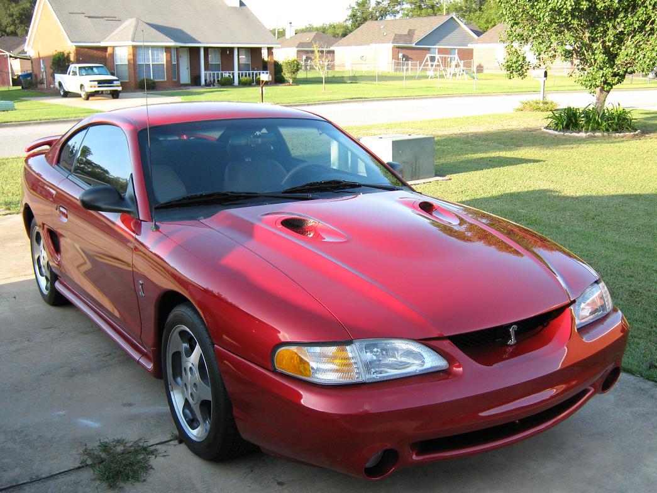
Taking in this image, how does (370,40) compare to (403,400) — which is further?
(370,40)

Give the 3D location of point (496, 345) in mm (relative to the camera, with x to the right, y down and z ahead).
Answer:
(682, 401, 2756)

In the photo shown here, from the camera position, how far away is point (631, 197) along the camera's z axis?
9148mm

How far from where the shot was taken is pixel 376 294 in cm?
273

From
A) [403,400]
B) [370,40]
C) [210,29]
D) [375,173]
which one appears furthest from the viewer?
[370,40]

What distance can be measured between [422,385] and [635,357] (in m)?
2.26

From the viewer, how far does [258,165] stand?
4.00m

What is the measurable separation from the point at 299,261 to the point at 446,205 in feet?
4.50

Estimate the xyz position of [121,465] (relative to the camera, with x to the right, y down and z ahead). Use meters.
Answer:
(-0.95, 1.00, 3.11)

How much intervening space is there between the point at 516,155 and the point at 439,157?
1.57m

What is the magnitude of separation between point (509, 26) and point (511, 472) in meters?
16.5

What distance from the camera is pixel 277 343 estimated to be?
2584 millimetres

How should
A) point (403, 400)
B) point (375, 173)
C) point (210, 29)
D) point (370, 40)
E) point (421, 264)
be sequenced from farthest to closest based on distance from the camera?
point (370, 40) → point (210, 29) → point (375, 173) → point (421, 264) → point (403, 400)

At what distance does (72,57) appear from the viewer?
134 ft

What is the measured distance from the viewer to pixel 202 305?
2.93 metres

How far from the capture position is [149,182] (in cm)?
371

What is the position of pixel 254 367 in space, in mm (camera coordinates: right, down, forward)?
(-289, 471, 2650)

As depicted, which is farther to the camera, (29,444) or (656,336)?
(656,336)

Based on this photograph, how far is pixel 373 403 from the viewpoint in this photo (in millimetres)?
2438

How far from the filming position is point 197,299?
2967mm

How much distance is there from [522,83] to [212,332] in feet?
154

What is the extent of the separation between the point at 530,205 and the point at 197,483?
21.3ft
